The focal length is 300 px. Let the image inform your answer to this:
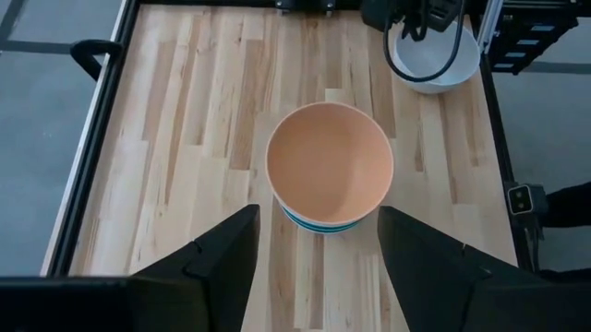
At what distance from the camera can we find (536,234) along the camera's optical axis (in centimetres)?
48.0

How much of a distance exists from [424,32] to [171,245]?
52.4cm

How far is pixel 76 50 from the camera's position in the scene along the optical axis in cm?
57.4

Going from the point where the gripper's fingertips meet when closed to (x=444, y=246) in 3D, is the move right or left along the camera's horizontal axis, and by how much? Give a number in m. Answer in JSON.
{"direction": "right", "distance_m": 0.026}

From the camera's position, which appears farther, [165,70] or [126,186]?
[165,70]

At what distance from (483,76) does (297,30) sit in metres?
0.400

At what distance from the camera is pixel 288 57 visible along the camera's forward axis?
0.622m

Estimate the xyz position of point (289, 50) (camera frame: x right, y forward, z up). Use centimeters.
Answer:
(-1.7, 62.9, 25.0)

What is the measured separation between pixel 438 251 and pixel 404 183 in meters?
0.490

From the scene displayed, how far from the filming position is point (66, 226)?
0.492 metres

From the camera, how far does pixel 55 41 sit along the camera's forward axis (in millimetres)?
1717

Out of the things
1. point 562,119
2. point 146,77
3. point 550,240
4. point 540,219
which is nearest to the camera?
point 540,219

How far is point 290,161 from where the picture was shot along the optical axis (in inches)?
14.82

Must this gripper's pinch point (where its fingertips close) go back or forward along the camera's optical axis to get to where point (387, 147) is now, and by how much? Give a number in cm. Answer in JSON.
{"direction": "forward", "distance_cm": 24.8}

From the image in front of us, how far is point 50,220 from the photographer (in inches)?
53.80

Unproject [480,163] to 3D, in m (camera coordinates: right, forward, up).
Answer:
(0.338, 0.548, 0.009)

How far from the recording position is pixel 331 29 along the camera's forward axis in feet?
2.126

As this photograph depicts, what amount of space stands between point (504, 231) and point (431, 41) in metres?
0.375

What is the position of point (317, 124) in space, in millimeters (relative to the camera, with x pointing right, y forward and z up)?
(25, 379, 56)

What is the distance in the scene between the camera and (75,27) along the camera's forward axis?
175.5 centimetres

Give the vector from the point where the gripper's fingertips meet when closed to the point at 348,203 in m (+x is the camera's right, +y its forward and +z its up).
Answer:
(0.054, 0.264, -0.024)

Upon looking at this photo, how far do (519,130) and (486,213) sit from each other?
136.0cm

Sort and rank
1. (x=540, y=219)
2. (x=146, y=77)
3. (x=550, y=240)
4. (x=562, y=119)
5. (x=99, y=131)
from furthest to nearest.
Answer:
(x=562, y=119)
(x=550, y=240)
(x=146, y=77)
(x=99, y=131)
(x=540, y=219)

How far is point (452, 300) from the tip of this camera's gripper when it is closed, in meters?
0.052

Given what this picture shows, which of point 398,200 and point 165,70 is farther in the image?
point 165,70

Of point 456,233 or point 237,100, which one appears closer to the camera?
point 456,233

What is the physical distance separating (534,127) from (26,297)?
2.005m
